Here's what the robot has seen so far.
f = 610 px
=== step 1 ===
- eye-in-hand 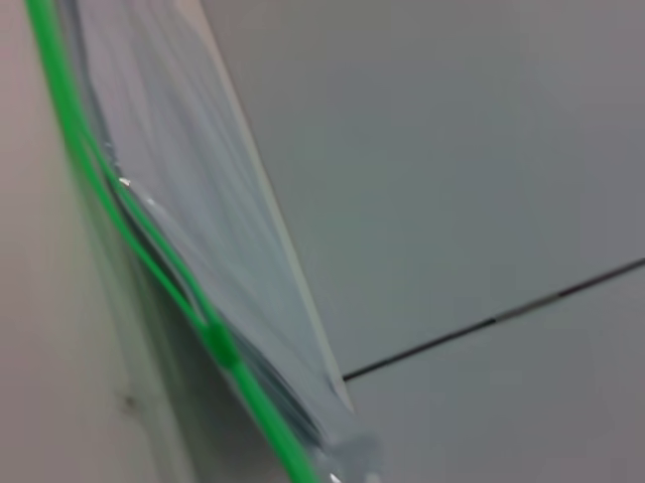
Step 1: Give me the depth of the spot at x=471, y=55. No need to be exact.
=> Around 46 centimeters.
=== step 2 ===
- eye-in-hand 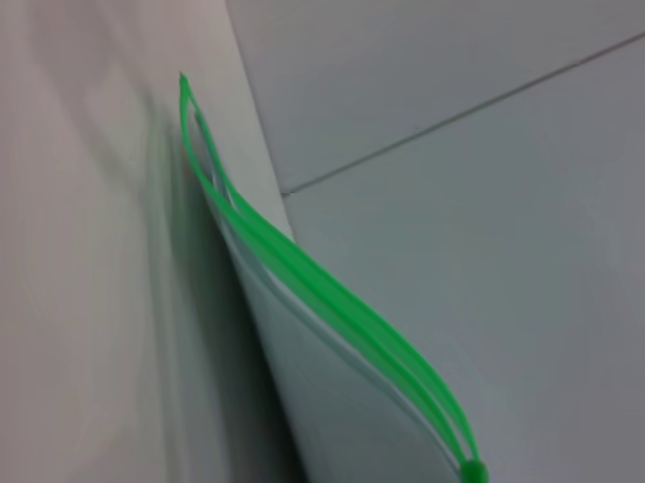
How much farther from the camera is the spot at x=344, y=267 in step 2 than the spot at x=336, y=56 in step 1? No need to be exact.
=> 11 centimeters.
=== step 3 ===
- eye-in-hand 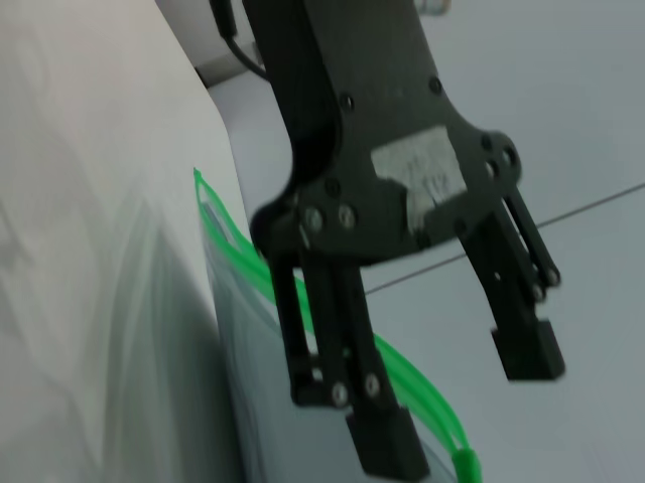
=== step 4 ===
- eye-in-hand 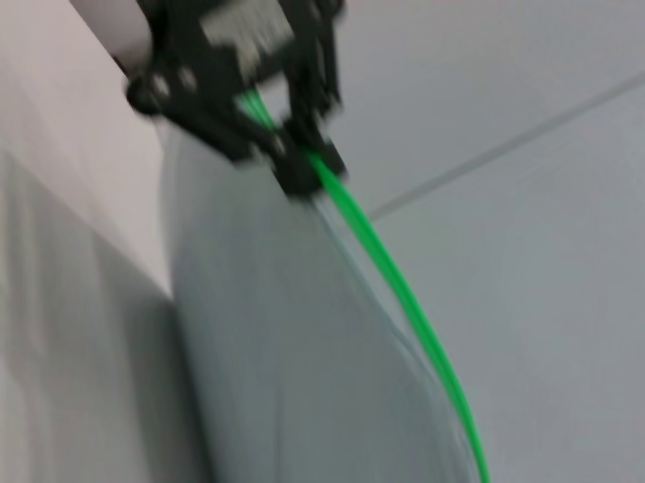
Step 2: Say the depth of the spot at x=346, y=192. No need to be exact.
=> Around 61 centimeters.
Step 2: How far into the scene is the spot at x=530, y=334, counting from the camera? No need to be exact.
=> Around 51 centimeters.
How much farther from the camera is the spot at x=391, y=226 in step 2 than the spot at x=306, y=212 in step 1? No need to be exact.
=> 12 centimeters.
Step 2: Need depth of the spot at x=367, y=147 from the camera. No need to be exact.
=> Around 61 centimeters.
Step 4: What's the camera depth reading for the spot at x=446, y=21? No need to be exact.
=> Around 68 centimeters.
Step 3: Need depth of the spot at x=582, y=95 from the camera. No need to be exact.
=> Around 63 centimeters.
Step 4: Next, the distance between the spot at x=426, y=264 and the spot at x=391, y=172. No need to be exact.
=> Around 11 centimeters.
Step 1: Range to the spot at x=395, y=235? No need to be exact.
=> Around 45 centimeters.
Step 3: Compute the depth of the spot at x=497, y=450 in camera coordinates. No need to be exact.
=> Around 51 centimeters.
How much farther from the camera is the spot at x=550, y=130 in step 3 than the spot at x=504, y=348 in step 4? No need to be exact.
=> 10 centimeters.
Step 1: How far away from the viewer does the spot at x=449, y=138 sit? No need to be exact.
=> Around 45 centimeters.
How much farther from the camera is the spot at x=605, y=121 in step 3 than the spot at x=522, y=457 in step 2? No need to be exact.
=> 11 centimeters.
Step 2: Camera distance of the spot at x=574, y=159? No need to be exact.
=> Around 55 centimeters.
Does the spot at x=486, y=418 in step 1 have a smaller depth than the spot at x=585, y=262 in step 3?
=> Yes.
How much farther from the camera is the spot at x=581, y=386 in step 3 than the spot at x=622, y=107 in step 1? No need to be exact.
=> 7 centimeters.
